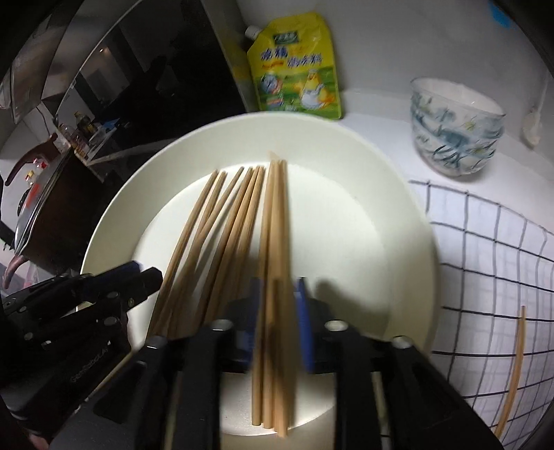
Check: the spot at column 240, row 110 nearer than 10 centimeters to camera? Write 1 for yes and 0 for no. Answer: 0
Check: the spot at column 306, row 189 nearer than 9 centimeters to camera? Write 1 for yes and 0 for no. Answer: 0
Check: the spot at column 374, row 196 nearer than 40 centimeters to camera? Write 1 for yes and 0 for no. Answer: 1
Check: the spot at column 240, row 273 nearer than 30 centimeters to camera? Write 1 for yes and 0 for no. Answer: 1
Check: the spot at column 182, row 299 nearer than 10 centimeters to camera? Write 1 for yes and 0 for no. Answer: 0
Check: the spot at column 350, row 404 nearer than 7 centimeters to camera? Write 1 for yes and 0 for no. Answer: 1
